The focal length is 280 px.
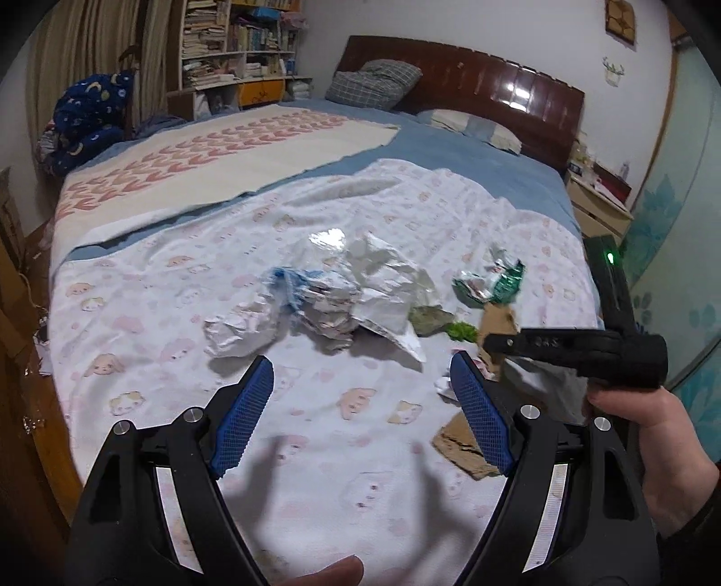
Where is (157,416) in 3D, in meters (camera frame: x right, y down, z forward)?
(-0.134, 0.085, 0.132)

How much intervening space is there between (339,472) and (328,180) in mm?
441

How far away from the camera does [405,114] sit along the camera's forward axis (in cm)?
149.5

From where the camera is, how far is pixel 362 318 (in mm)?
219

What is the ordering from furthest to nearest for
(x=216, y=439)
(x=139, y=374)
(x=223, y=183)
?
(x=223, y=183) → (x=139, y=374) → (x=216, y=439)

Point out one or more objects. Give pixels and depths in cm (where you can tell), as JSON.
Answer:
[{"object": "bookshelf", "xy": [235, 50]}, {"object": "dark wooden headboard", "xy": [496, 86], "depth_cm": 123.8}, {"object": "nightstand", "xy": [600, 212]}, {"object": "white cartoon-print sheet", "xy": [343, 473], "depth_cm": 13.0}]

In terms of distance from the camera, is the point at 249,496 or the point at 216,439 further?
the point at 249,496

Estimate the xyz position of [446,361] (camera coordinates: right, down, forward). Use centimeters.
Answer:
(7.9, 6.6, 23.6)

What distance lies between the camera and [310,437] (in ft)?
0.498

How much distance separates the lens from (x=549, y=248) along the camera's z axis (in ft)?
1.465

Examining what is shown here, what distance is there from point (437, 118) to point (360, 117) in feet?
1.626

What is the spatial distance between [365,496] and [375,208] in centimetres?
42.8

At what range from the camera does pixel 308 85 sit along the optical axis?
1.925 meters

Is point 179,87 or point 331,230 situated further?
point 179,87

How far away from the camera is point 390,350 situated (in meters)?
0.240

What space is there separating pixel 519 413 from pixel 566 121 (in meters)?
1.909

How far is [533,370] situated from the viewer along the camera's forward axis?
221 mm

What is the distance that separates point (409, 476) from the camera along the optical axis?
0.135 m
